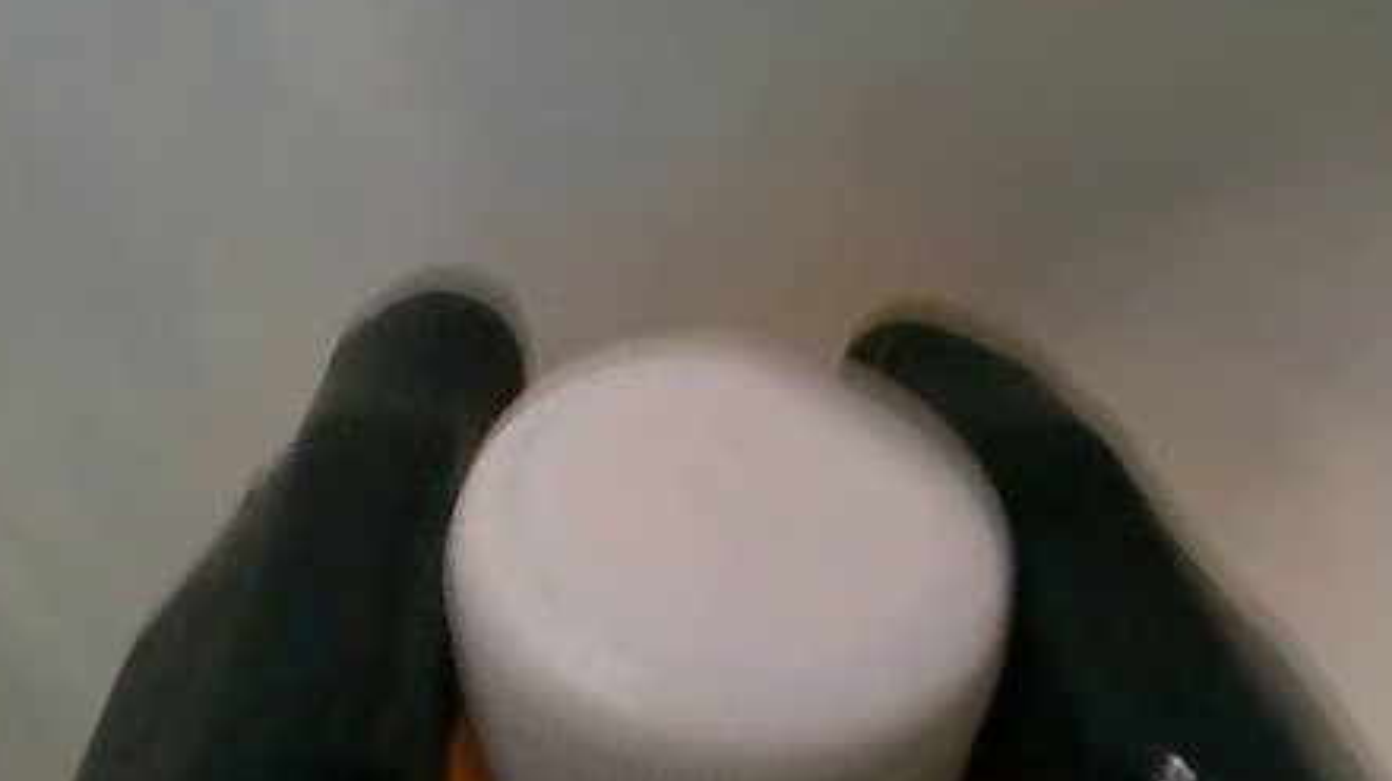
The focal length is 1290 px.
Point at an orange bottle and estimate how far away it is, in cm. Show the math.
Pixel: (716, 668)
Edges: (464, 690), (993, 698)
Size in the image = √((993 − 464)² + (698 − 690)²) = 529 px
Actual size ≈ 2.5 cm
Distance = focal length × actual size / size in the image = 1290 × 2.5 / 529 = 6.1 cm
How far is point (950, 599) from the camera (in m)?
0.061
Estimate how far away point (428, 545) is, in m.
0.065
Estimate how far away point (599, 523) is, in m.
0.064
